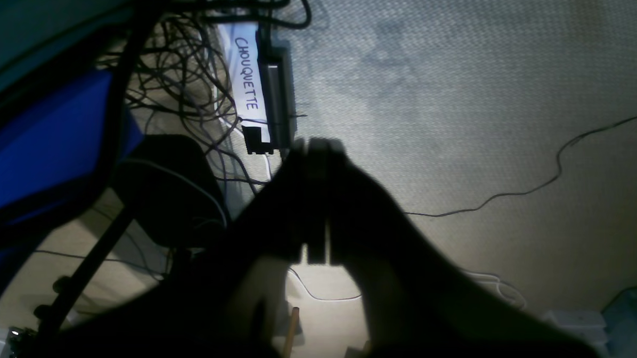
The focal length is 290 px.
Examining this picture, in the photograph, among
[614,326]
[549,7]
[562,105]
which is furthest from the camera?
[614,326]

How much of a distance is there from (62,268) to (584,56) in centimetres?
163.8

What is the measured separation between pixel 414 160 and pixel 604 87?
388 millimetres

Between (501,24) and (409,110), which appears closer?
(501,24)

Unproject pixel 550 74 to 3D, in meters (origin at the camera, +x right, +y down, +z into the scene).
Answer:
(0.446, -0.200, 0.553)

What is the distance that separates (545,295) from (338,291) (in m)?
0.751

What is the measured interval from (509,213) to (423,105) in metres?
0.428

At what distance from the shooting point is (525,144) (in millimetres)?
655

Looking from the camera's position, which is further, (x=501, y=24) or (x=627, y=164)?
(x=627, y=164)

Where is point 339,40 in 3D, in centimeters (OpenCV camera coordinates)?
(3.8, -24.8, 52.3)

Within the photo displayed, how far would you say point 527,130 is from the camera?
63.2 cm

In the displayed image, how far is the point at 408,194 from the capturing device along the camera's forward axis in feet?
2.485

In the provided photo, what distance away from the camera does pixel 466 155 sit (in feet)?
2.219

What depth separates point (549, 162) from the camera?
0.686 metres

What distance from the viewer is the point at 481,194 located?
0.752 m

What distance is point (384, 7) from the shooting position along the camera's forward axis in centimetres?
48.8

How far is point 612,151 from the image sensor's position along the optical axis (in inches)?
25.64

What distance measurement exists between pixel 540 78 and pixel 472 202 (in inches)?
13.15

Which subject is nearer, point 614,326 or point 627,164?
point 627,164

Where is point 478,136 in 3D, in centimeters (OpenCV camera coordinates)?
(35.4, -9.4, 64.4)

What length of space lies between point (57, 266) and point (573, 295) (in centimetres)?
188.7

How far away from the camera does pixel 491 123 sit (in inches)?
24.57

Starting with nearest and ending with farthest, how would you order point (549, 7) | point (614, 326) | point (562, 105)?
point (549, 7)
point (562, 105)
point (614, 326)
